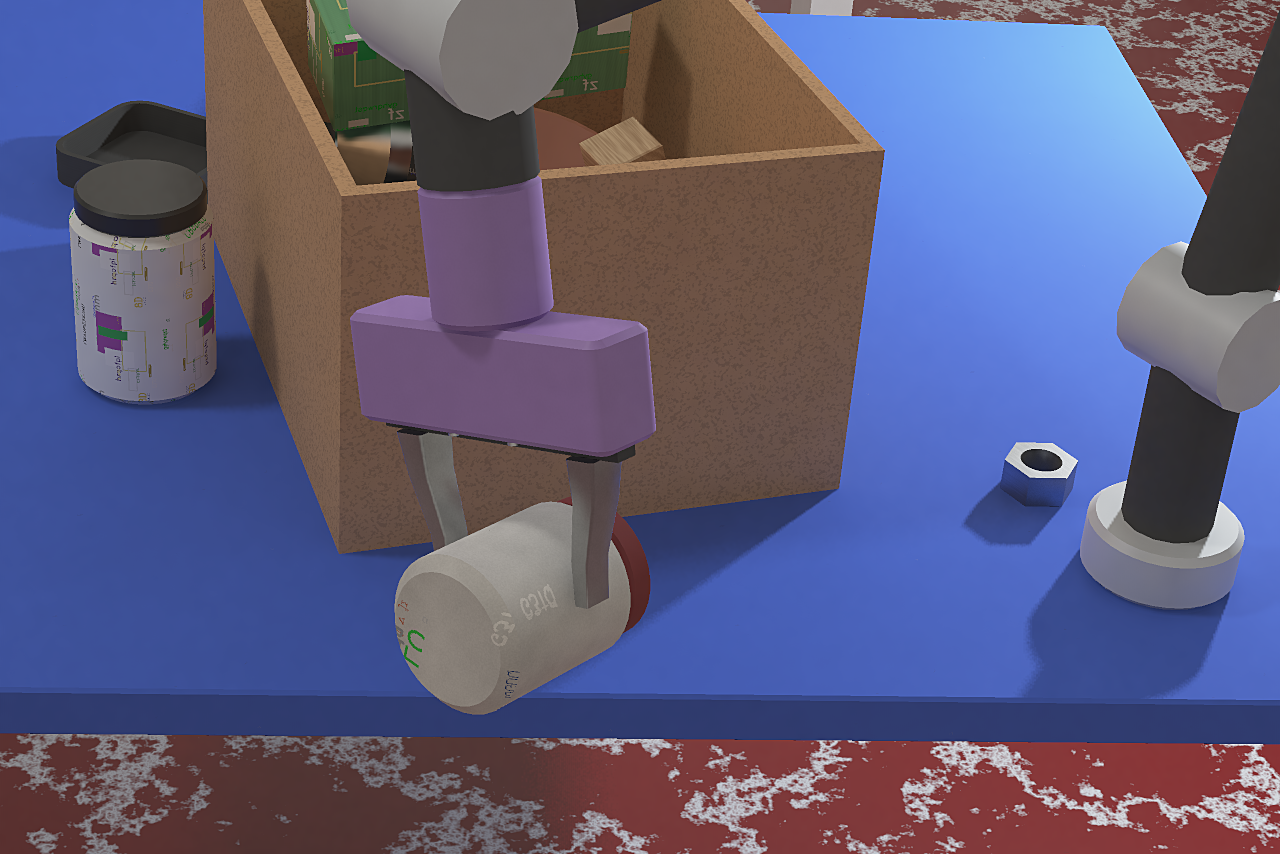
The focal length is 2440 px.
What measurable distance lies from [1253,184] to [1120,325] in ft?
0.36

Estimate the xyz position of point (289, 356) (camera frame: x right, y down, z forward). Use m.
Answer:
(-0.205, -0.041, 1.421)

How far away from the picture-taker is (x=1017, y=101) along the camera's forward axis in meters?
1.94

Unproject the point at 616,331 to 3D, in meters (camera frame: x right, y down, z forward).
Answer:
(-0.010, -0.039, 0.996)

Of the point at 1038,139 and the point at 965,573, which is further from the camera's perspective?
the point at 1038,139

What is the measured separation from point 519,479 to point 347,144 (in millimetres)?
295

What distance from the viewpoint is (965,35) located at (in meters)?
2.04

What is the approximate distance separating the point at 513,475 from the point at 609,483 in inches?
13.19

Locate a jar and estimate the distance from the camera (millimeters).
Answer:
(143, 281), 1410 millimeters

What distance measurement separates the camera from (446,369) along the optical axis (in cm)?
103.7

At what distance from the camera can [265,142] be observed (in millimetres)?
1416

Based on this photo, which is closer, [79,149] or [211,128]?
[211,128]

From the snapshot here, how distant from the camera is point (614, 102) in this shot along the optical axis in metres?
1.70

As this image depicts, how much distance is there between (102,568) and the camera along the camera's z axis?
1317 millimetres

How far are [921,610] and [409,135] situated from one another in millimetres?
458

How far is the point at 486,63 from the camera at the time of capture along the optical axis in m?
0.97

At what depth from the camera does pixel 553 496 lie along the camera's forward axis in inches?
53.97

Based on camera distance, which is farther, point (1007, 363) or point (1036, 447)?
point (1007, 363)
